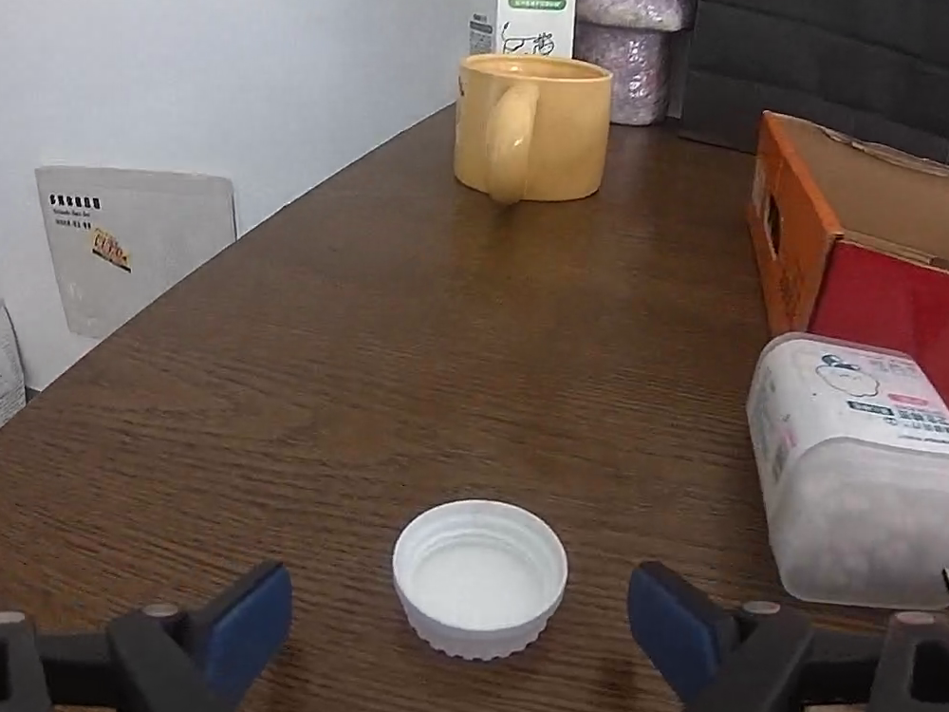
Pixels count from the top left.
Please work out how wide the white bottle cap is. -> About 41 mm across.
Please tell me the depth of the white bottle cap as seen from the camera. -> I'd estimate 159 mm.
